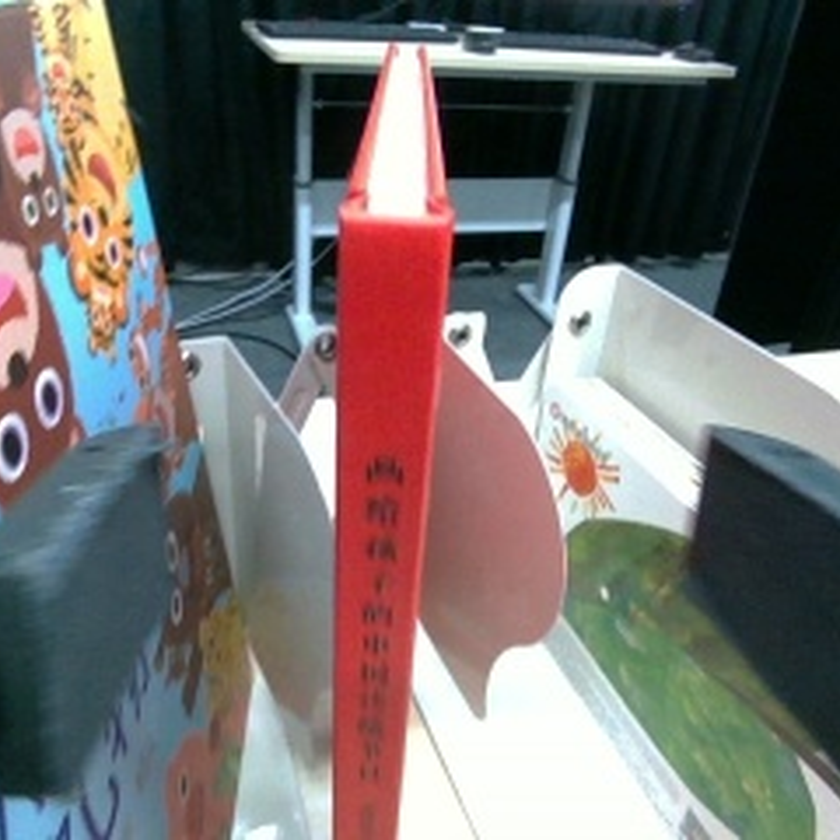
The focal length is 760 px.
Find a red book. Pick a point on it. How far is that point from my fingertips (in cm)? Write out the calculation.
Where the fingertips would meet: pixel (428, 470), depth ≈ 11.4 cm
Red book: pixel (397, 218), depth ≈ 7.4 cm
Ahead = object depth - fingertip depth = 7.4 - 11.4 = -4.0 cm
Right of the fingertips ≈ -0.6 cm
Down from the fingertips ≈ -2.7 cm
Total distance = sqrt(ahead^2 + right^2 + down^2) = sqrt((-4.0)^2 + (-0.6)^2 + (-2.7)^2) = 4.9 cm
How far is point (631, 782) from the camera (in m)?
0.29
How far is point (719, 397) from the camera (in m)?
0.24
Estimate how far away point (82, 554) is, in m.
0.07
